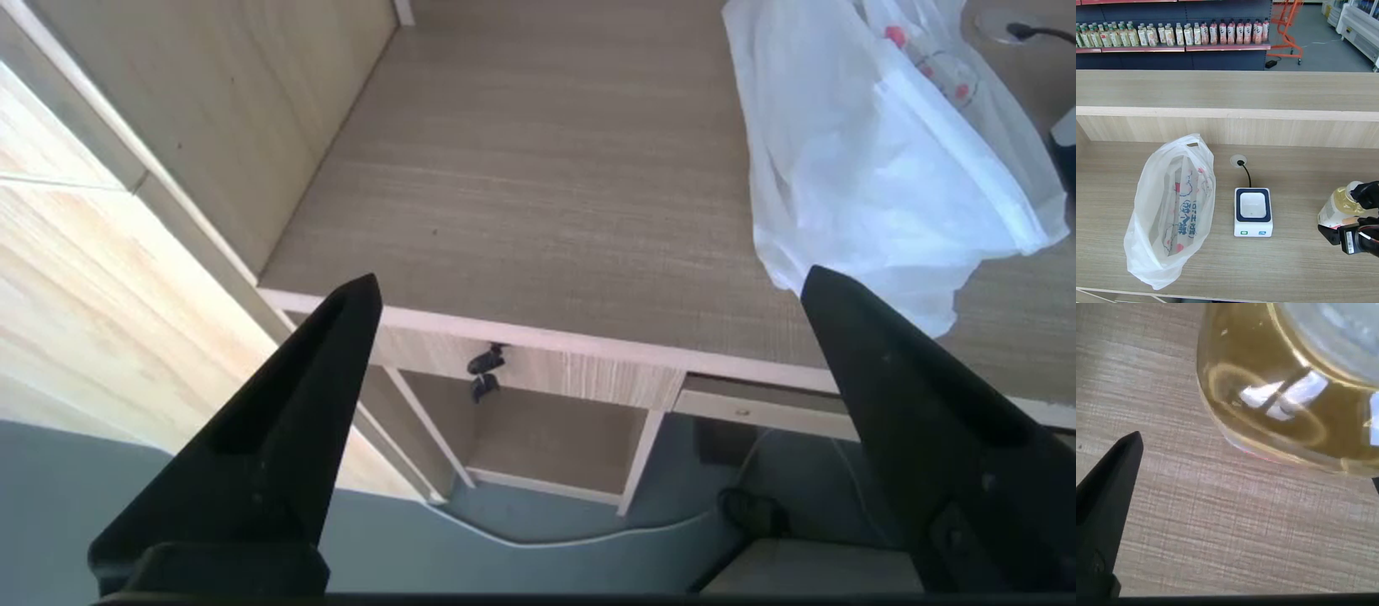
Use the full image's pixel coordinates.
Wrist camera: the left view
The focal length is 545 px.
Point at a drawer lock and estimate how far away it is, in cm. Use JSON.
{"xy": [489, 362], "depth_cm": 41.7}
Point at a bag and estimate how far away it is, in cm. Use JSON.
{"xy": [875, 153], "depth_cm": 27.6}
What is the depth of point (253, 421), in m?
0.09
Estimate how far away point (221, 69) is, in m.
0.34
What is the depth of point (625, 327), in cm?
36.6
